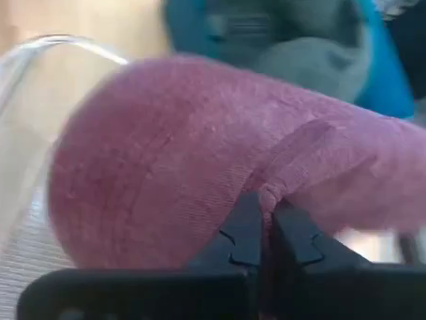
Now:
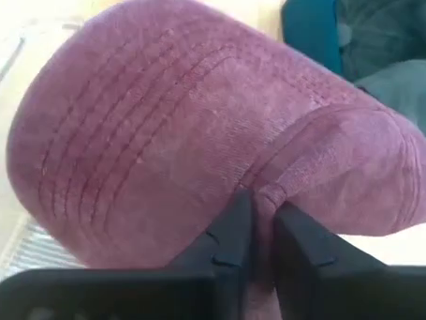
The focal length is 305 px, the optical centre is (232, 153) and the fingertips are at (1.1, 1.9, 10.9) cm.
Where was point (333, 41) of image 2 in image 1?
[207, 32]
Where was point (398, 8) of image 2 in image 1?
out of view
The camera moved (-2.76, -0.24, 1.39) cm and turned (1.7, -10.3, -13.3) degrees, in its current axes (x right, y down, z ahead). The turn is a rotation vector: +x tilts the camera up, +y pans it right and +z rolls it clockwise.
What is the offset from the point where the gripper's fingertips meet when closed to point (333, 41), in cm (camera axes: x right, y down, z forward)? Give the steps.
Same point in image 1: (207, 32)
Lens distortion: small
Corrected for the turn = (207, 32) rotated by (-1.7, 10.3, 13.3) degrees = (289, 45)
Shift in x = 289 − 333 = -44 px
Pixels from centre = 289 − 232 = 57 px
Depth = (focal length × move right − pixels from centre × move ahead) ÷ shift = (305 × (-2.76) − 57 × 1.39) ÷ (-44) = (-841.8 − 79.23) ÷ (-44) = -921.03 ÷ (-44) = 20.9 cm
Right of the camera = (x − centre x) × depth ÷ focal length = (333 − 232) × 20.9 ÷ 305 = 6.9 cm
Down from the camera = (y − centre y) × depth ÷ focal length = (41 − 153) × 20.9 ÷ 305 = -7.7 cm
From the fingertips = (right, down, depth) − fingertips = (6.9, -7.7, 20.9) − (1.1, 1.9, 10.9) = (5.8, -9.6, 10.0) cm
Between the fingers? no
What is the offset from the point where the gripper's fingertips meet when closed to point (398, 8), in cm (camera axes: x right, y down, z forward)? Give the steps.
Same point in image 1: out of view, so can't triangulate
Estimated depth ≈ 19.8 cm
Right of the camera ≈ 11.0 cm
Down from the camera ≈ -9.5 cm
From the fingertips = (right, down, depth) − fingertips = (11.0, -9.5, 19.8) − (1.1, 1.9, 10.9) = (9.9, -11.4, 8.9) cm
Between the fingers? no
